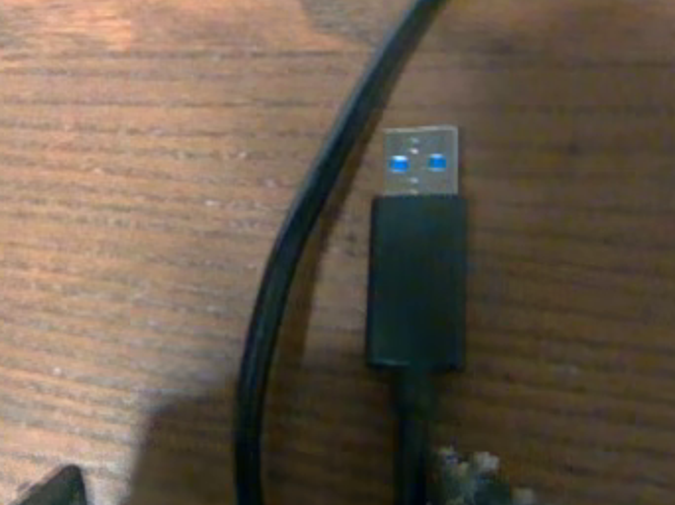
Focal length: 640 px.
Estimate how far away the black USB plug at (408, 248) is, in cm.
9.4
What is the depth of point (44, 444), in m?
0.115
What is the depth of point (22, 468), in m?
0.115
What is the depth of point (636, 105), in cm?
10.3
